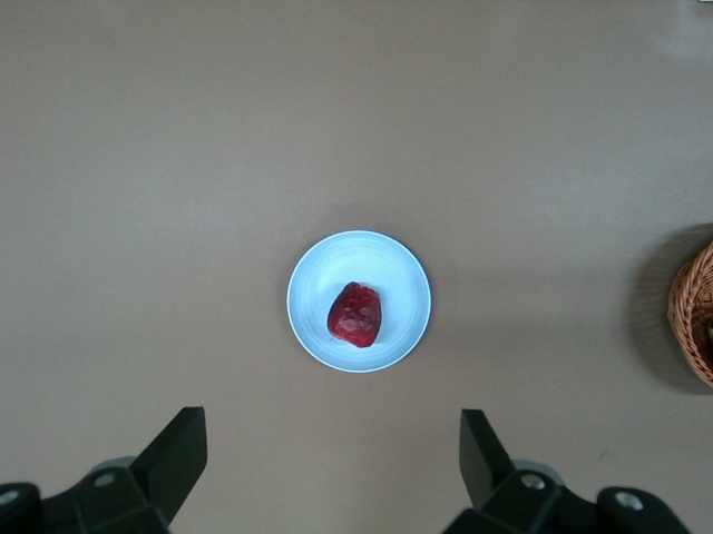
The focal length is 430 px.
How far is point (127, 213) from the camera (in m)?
0.617
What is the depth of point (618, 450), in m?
0.639
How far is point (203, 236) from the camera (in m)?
0.619
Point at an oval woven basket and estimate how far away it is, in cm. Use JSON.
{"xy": [692, 289], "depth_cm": 54.6}
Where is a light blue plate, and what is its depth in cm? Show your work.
Pixel: (370, 258)
Endpoints: (287, 301), (430, 301)
Size in pixels = 430 − 287 = 143 px
True size ≈ 19.8 cm
Depth = focal length × true size ÷ size in pixels = 430 × 19.8 ÷ 143 = 59.5 cm
